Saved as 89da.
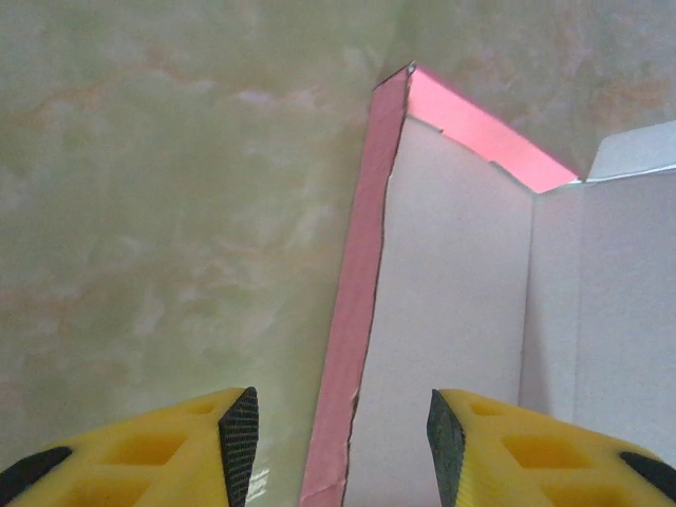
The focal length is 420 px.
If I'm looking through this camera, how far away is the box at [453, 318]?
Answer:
21.0 cm
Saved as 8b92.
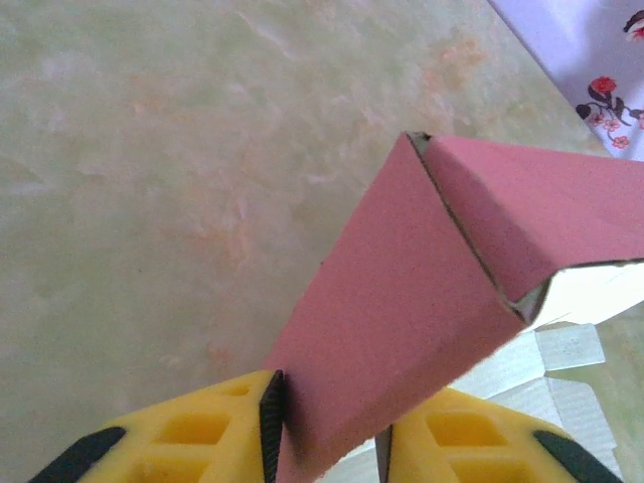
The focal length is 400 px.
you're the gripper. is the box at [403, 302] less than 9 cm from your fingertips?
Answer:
yes
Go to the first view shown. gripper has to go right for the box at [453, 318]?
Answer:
yes
